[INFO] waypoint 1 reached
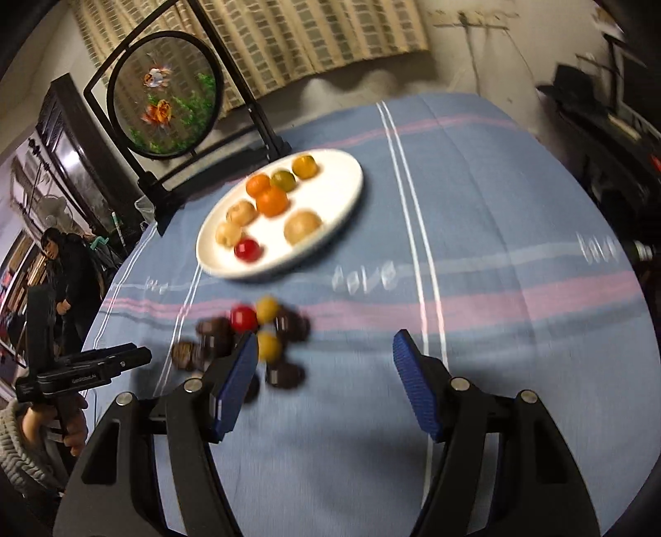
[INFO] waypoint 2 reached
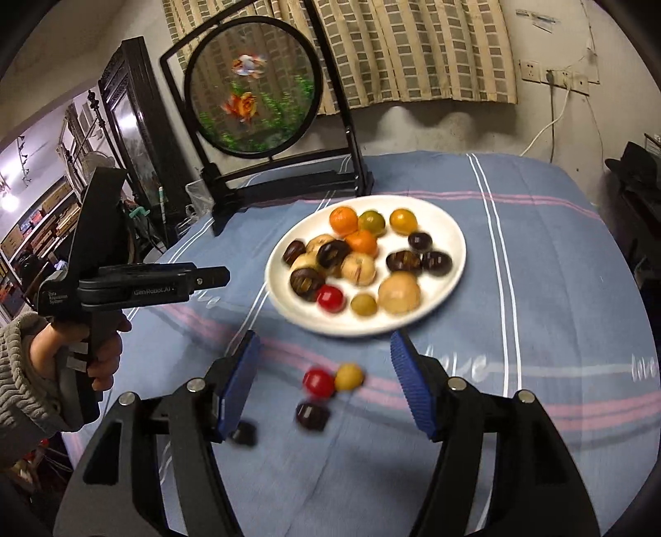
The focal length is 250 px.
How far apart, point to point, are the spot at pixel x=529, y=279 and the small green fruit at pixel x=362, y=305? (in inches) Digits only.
7.8
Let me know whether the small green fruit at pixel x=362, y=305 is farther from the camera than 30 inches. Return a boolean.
False
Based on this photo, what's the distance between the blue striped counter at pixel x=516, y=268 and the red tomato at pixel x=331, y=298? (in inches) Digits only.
8.8
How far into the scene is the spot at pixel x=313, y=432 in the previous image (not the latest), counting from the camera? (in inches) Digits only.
6.4
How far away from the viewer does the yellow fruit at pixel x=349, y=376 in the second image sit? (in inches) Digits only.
8.4
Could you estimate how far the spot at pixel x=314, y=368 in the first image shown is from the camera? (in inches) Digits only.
7.8
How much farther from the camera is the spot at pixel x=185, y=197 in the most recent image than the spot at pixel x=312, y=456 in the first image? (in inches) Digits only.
51.5
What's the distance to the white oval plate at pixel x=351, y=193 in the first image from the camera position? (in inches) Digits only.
10.8
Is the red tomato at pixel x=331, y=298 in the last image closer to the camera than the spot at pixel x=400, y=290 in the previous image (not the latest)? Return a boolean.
False
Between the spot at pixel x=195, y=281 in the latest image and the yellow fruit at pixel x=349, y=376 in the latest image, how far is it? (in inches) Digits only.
6.1
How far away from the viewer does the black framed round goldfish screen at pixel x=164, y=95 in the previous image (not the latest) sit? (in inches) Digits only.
13.3
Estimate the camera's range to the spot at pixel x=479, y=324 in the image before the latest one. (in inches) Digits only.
6.3
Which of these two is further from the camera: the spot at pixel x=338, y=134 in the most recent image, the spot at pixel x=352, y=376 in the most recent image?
spot at pixel x=338, y=134 in the most recent image
